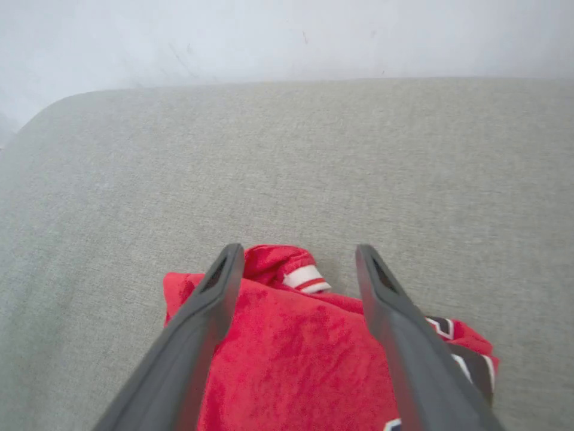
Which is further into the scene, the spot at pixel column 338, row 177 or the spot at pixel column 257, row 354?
spot at pixel column 338, row 177
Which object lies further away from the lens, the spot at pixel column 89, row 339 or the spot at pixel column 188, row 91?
spot at pixel column 188, row 91
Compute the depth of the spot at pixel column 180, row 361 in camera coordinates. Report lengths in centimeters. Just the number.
6.7
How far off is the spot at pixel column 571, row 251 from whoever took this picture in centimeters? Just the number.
19.1
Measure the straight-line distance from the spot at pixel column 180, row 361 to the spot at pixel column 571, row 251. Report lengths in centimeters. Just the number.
25.5
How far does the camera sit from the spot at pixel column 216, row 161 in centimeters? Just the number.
32.2
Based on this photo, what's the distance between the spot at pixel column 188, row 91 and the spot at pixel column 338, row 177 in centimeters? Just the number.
31.4
